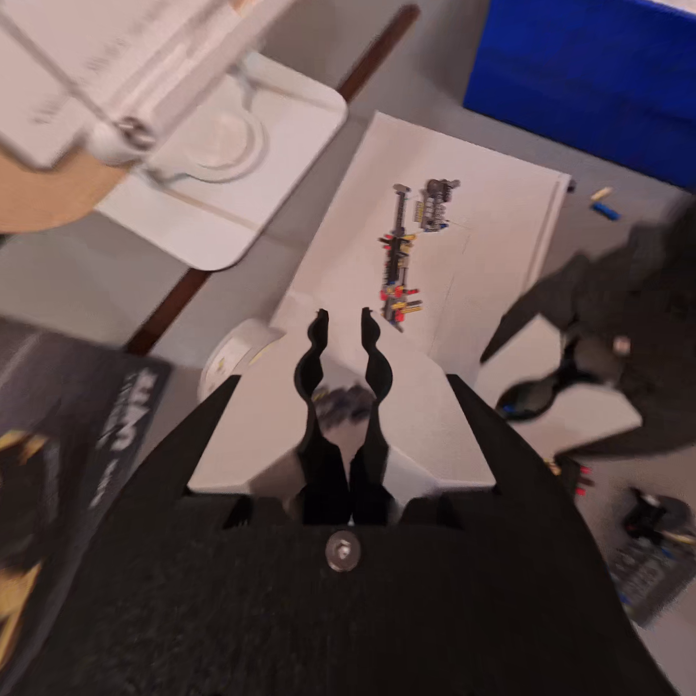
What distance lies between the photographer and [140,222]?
0.262 meters

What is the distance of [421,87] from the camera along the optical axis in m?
0.296

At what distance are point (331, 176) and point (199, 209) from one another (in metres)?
0.124

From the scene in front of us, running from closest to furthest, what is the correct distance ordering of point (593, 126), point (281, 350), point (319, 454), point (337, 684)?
point (337, 684), point (281, 350), point (319, 454), point (593, 126)

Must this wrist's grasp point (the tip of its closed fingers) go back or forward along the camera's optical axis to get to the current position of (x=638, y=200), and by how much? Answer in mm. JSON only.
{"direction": "forward", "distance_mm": 115}

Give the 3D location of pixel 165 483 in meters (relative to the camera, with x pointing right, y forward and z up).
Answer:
(-0.040, 0.064, -0.030)

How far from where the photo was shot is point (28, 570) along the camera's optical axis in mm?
161

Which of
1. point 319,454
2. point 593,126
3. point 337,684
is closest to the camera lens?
point 337,684

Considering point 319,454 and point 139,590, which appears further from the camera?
point 319,454

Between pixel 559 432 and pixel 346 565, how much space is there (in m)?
0.144

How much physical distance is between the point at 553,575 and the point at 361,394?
178 mm

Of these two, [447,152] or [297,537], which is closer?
[297,537]

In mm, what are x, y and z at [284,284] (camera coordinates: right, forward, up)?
(-55, 252, 55)

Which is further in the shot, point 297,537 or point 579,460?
point 579,460

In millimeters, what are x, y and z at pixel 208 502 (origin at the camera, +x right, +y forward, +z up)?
(-29, 61, -32)

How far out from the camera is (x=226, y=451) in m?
0.071

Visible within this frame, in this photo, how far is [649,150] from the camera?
0.830ft

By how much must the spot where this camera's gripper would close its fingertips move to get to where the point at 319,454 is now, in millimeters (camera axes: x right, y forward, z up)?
(-21, 62, -92)

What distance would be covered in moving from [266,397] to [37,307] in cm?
29.2

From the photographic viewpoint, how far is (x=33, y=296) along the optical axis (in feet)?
0.818

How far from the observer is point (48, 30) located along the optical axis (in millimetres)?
105

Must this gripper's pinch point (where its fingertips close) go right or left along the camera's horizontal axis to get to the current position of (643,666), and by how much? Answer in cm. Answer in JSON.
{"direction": "right", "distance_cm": 4.2}

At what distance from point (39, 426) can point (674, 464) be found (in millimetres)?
412

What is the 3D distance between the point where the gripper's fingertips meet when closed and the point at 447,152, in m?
0.231

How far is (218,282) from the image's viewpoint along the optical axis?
253 millimetres

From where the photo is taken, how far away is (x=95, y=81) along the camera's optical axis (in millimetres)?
117

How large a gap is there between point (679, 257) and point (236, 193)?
0.298 metres
